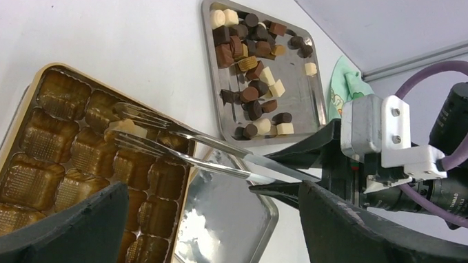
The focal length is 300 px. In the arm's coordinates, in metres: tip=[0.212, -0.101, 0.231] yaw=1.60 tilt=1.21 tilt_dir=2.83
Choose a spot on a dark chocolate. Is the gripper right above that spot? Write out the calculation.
Dark chocolate: at (283, 118)
Going straight down, the gripper lands at: (73, 201)
Gap right in the picture ≈ 0.361 m
Gap up in the picture ≈ 0.164 m
Picture right, in the arm's axes = (cos(yaw), sin(yaw)) = (cos(1.60), sin(1.60)) = (-0.029, 1.000)
Picture up, in the arm's axes = (-sin(yaw), cos(yaw)) = (-1.000, -0.029)
Move = gap right × picture right + gap up × picture up = 0.361 × (-0.029, 1.000) + 0.164 × (-1.000, -0.029) = (-0.174, 0.356) m
Goal = tip + move = (0.212, -0.101) + (-0.174, 0.356) = (0.038, 0.255) m
Distance to move = √((-0.174)² + 0.356²) = 0.396 m
Lined up (within 0.02 m)? 0.396 ≥ 0.02, so no
